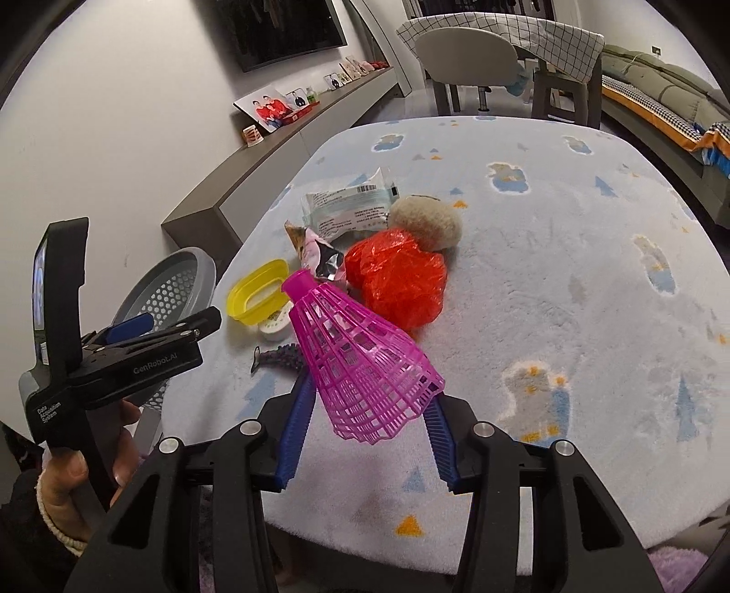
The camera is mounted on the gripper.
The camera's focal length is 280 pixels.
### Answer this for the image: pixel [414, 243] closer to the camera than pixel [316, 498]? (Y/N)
N

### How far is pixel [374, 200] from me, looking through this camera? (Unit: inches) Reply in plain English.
The estimated depth of pixel [374, 200] from the camera is 10 in.

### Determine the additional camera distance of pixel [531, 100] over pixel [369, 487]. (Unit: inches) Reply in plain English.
From the viewpoint, pixel [531, 100] is farther than pixel [369, 487] by approximately 64 in.

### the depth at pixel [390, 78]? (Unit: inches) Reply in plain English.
The distance between the lens and pixel [390, 78] is 76 in.

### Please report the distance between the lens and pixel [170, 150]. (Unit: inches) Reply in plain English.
From where the picture was taken, pixel [170, 150] is about 28 in away.

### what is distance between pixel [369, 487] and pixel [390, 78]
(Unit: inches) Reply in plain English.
Straight-line distance, pixel [369, 487] to pixel [390, 78]: 115 in.

